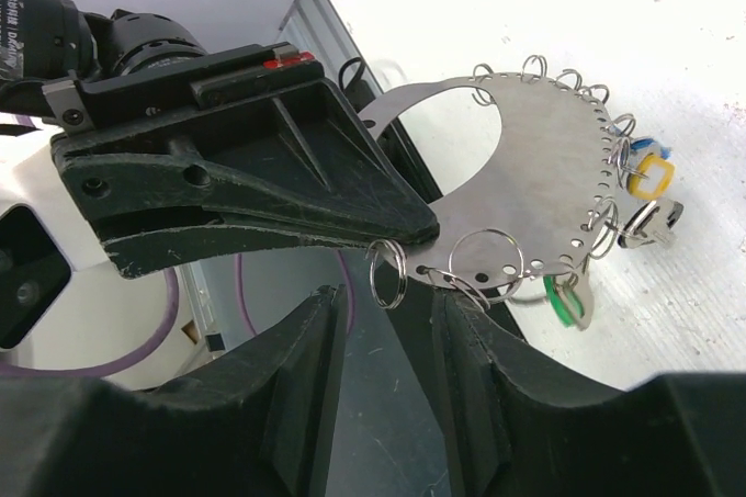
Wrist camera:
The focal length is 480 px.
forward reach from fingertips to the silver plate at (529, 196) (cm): 4
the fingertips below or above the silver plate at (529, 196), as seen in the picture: below
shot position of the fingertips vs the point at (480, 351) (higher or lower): higher
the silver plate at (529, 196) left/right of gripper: right
